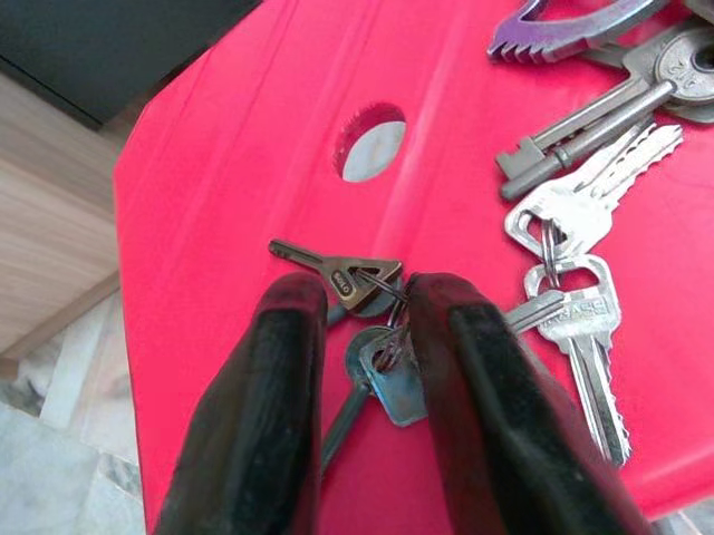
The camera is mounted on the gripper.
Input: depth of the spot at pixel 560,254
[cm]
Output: It's about 11.4 cm away.
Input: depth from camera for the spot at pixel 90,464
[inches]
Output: 31.9 in from the camera.
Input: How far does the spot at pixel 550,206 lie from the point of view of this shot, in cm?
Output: 12.0 cm from the camera.
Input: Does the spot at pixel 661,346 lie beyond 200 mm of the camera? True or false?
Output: False
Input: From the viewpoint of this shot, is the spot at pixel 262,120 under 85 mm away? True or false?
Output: False
